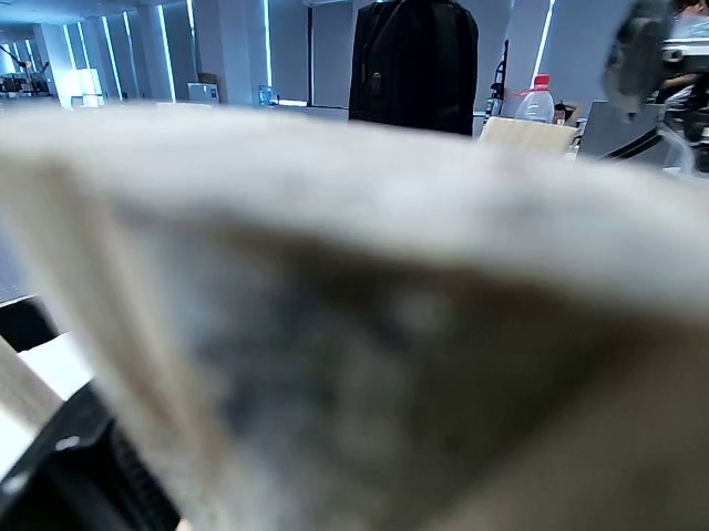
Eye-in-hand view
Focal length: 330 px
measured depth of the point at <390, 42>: 24 inches
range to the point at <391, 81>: 24 inches
